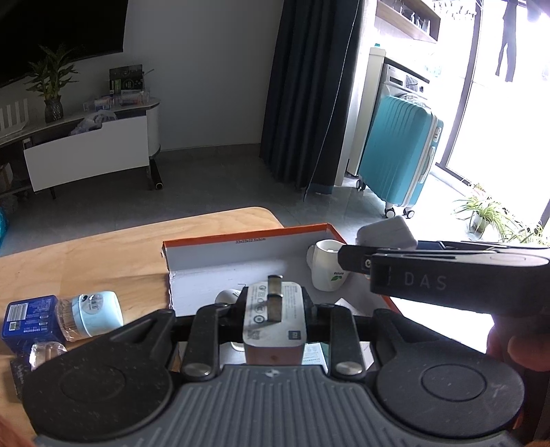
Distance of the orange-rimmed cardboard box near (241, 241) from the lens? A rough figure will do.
about 12 inches

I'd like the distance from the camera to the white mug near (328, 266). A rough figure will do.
about 11 inches

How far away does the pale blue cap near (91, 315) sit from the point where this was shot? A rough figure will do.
about 8 inches

